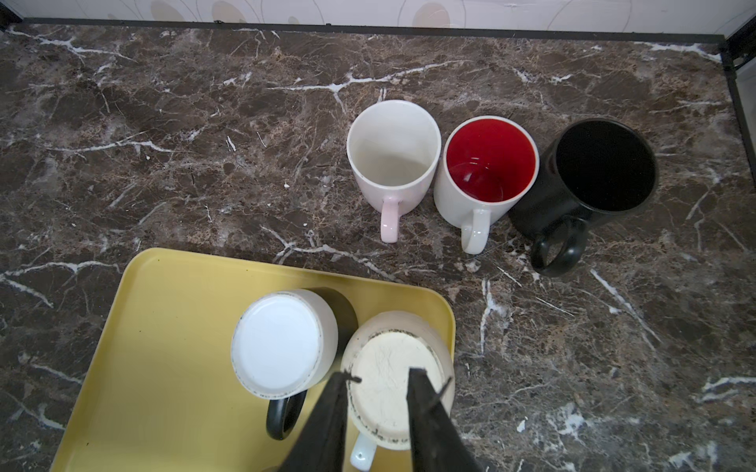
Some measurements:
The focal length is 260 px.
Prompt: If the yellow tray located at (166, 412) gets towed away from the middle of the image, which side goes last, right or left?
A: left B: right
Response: B

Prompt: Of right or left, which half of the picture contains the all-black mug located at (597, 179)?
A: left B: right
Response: B

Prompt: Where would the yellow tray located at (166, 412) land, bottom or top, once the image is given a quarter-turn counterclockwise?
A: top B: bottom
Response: B

